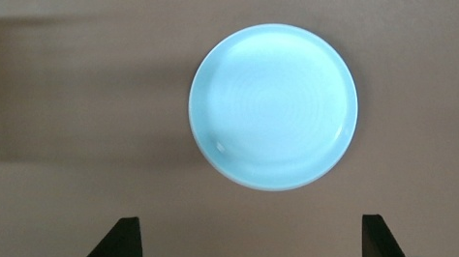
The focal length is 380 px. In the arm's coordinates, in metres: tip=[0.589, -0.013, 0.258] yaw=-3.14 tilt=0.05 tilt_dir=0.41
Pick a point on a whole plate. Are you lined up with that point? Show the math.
Whole plate: pixel (272, 104)
Where the gripper would land: (276, 108)
Offset right in the picture ≈ -0.004 m
Offset up in the picture ≈ 0.004 m
Picture right, in the arm's axes = (cos(yaw), sin(yaw)) = (cos(-3.14), sin(-3.14)) = (-1.000, -0.002)
Picture up, in the arm's axes = (-sin(yaw), cos(yaw)) = (0.002, -1.000)
Move = offset right · picture right + offset up · picture up = -0.004 · (-1.000, -0.002) + 0.004 · (0.002, -1.000) = (0.004, -0.004) m
New position = tip + move = (0.589, -0.013) + (0.004, -0.004) = (0.593, -0.017) m
Length of the move = √(0.004² + (-0.004)²) = 0.006 m
Lined up (within 0.02 m)? 0.006 < 0.02, so yes
